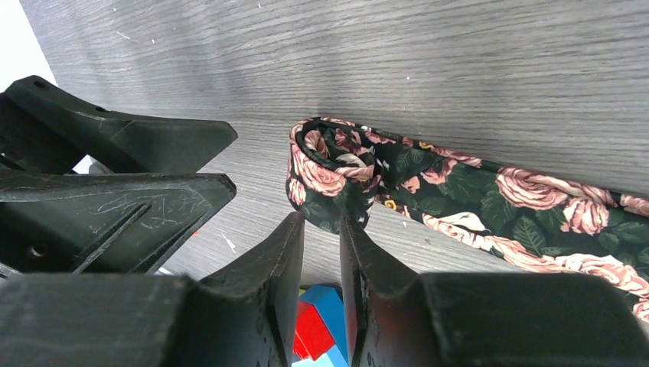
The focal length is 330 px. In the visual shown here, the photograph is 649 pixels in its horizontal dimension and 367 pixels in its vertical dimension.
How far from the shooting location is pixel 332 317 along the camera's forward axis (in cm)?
23.3

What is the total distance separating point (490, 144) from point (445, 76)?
1.39 inches

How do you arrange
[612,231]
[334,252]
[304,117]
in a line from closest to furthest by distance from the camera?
[612,231], [304,117], [334,252]

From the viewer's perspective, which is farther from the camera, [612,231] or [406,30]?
[406,30]

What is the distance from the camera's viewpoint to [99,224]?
14.3cm

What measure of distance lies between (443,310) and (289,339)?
8.6 cm

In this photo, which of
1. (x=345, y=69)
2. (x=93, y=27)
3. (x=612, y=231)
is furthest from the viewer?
(x=93, y=27)

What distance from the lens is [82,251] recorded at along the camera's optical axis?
0.479ft

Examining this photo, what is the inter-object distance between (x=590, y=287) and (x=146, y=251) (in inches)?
6.54

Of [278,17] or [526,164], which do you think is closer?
[526,164]

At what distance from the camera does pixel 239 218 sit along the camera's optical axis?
293 mm

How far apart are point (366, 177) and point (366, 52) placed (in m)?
0.060

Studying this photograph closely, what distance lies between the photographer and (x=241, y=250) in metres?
0.316

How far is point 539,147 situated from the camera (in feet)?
0.425

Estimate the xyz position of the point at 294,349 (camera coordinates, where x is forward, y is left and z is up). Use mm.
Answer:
(226, 22, -113)

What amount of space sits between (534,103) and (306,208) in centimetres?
10.7

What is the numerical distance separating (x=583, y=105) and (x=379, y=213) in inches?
4.23

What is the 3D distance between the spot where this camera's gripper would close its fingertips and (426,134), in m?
0.065

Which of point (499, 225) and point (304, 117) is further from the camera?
point (304, 117)

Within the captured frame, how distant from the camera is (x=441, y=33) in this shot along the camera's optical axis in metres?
0.134

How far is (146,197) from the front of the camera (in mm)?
144

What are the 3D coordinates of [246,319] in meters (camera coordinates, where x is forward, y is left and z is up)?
(0.050, 0.012, -0.021)

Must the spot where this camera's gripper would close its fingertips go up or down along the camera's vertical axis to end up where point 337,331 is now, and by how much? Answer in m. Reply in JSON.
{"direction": "down", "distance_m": 0.087}

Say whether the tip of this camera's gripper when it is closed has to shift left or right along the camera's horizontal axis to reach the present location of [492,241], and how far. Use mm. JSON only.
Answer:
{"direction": "right", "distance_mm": 76}

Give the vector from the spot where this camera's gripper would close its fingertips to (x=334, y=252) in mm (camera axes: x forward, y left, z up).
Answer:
(82, -9, -31)

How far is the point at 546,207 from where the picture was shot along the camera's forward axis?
4.86 inches

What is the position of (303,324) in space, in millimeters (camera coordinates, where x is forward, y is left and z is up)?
(222, 16, -94)
